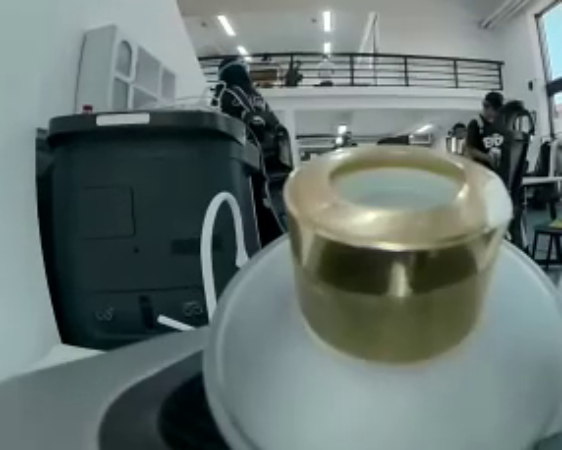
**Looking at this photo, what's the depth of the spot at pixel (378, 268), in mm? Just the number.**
61

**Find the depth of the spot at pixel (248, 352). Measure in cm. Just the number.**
8.5

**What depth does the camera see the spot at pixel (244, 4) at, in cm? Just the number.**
482.3

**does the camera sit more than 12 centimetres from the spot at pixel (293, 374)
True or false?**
false

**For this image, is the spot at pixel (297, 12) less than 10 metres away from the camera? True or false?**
true

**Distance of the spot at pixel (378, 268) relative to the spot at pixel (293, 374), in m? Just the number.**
0.038

